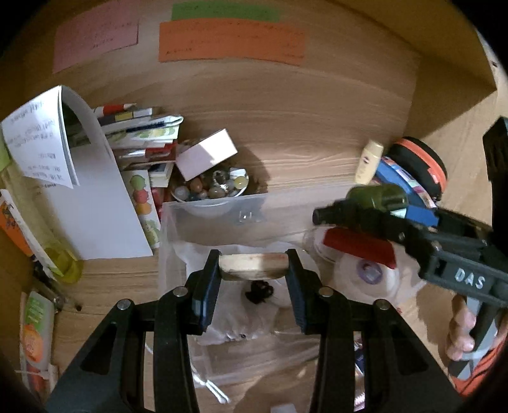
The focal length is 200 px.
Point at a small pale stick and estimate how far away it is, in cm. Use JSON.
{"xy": [253, 270], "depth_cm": 10.4}
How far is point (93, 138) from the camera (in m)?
0.11
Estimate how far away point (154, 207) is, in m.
0.20
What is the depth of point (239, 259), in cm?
10.6
